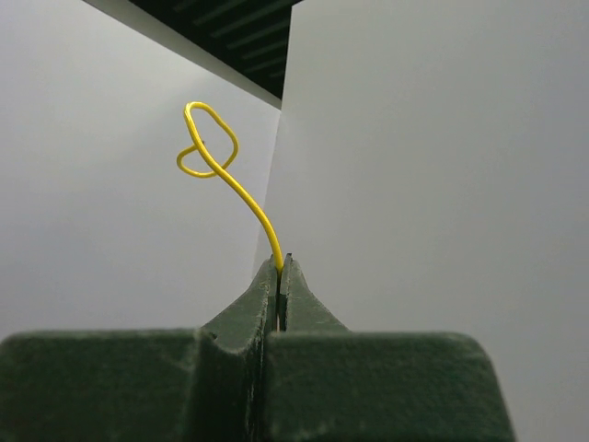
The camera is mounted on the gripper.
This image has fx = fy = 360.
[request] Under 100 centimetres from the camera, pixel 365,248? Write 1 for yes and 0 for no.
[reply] 1
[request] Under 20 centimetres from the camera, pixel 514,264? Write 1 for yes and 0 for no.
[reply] 0
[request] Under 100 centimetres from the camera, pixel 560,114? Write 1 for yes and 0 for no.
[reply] 1
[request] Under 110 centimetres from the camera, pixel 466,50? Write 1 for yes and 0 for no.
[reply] 1
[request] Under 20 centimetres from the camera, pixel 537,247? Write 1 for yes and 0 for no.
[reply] 0
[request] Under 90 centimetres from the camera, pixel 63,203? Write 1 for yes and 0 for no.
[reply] 1
